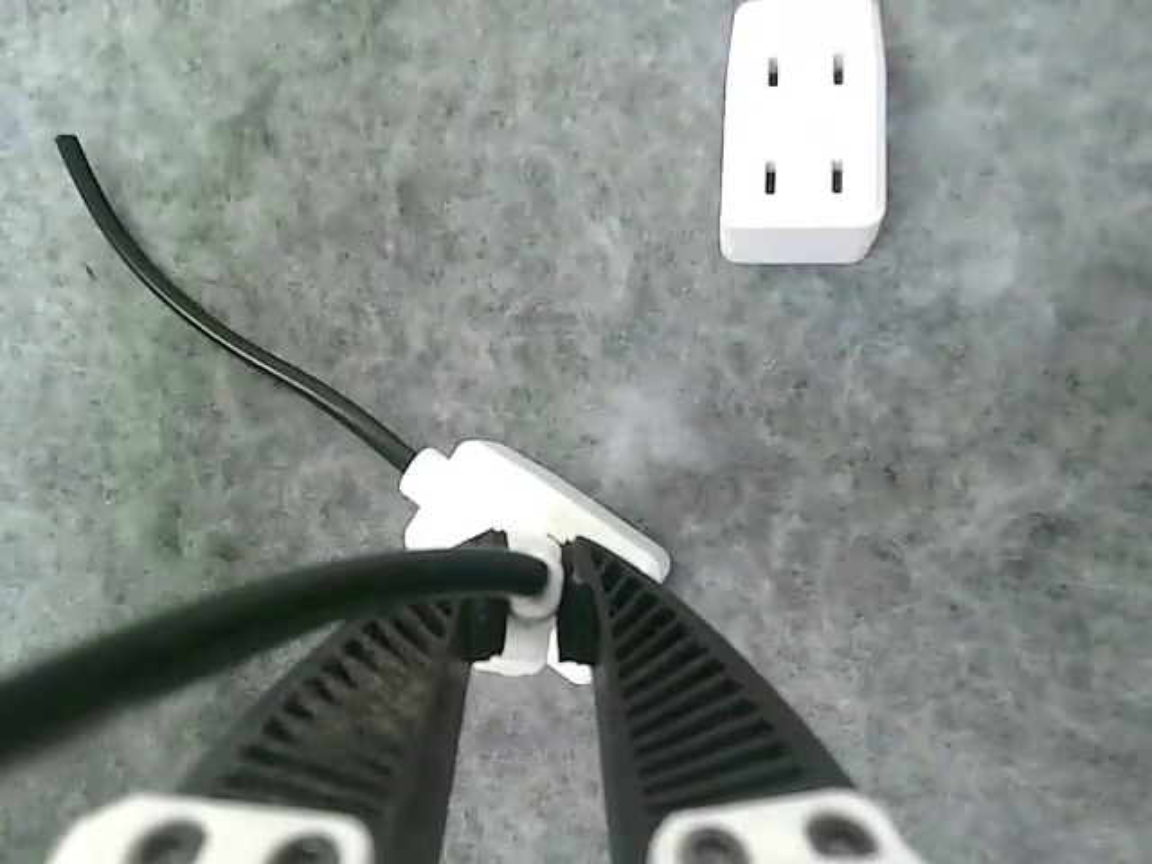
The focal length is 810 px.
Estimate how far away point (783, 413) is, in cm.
16.8
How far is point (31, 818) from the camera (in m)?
0.197
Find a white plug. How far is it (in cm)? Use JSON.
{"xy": [524, 630], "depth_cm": 12.8}
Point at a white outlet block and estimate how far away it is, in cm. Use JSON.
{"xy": [805, 126], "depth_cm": 15.1}
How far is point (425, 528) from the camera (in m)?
0.169
